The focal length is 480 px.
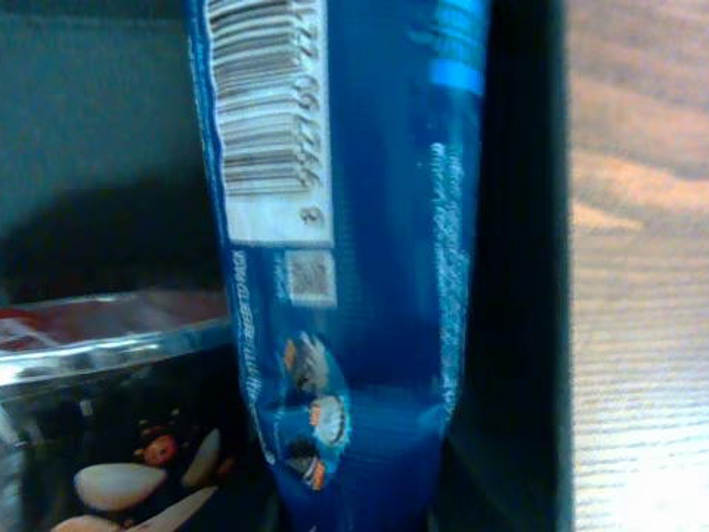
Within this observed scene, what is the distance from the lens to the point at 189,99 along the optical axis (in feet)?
0.43

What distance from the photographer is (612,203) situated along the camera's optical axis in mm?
172

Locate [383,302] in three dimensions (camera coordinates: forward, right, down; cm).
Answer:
(6.0, 0.4, 0.5)

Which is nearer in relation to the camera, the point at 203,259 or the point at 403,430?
the point at 403,430

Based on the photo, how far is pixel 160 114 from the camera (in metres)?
0.13

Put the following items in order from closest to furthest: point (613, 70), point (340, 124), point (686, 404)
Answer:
1. point (340, 124)
2. point (613, 70)
3. point (686, 404)

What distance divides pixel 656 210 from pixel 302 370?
0.17 m

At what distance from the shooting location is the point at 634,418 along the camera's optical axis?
18.2 centimetres

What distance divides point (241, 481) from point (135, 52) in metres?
0.12

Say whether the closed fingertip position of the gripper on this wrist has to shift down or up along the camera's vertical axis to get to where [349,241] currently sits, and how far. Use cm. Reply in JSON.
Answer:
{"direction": "up", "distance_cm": 3.7}

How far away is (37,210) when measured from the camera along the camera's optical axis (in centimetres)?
13.1

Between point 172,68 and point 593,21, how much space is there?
0.456 feet

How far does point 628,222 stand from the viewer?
17.4cm

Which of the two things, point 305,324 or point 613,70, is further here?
point 613,70

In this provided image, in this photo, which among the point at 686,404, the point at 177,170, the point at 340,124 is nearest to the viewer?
the point at 340,124

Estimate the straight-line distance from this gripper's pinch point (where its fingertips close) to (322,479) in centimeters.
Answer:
3.3

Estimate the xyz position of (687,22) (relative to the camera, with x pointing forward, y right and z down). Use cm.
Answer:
(17.4, 12.1, -8.8)

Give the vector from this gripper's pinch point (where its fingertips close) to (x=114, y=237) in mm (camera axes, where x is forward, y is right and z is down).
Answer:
(40, -66, -42)

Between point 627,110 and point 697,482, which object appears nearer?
point 627,110

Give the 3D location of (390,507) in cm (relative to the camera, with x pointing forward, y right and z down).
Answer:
(6.3, 0.5, 3.2)

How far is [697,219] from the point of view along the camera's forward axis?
0.18 metres

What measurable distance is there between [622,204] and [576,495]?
108 millimetres

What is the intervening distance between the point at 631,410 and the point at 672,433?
0.078 feet

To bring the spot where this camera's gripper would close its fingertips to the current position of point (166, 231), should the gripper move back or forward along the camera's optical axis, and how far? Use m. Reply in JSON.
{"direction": "forward", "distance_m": 0.040}

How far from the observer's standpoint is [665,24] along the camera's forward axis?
0.17 m

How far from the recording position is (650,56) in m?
0.17
